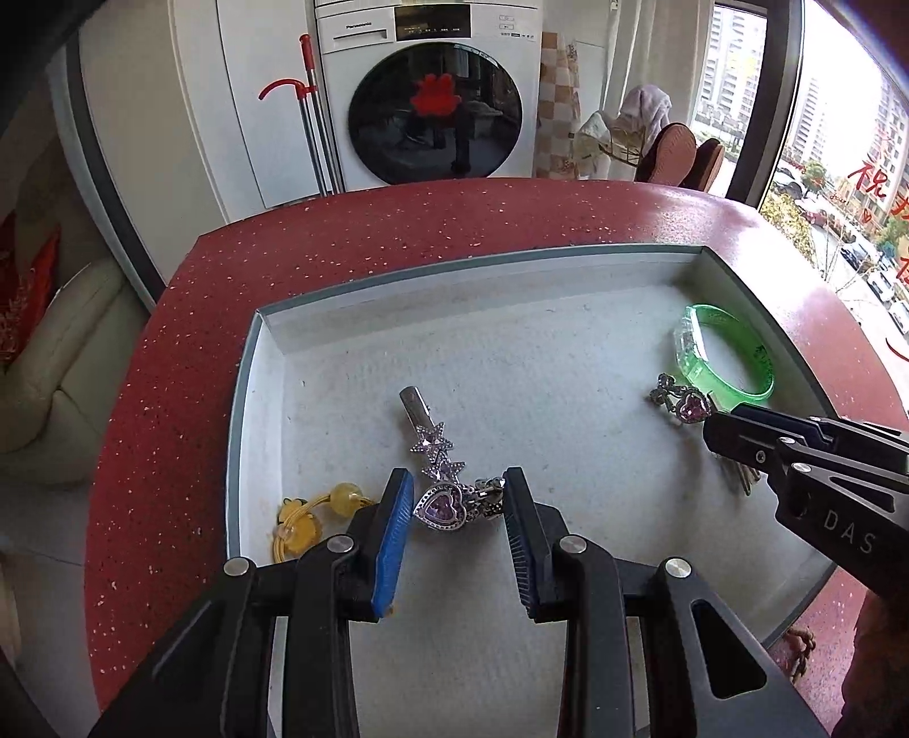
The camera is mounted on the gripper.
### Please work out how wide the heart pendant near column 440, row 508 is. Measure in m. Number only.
0.018

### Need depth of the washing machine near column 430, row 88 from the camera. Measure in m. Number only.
0.678

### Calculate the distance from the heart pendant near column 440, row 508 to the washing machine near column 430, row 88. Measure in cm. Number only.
101.3

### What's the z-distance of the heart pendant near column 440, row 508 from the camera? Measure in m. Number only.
0.124

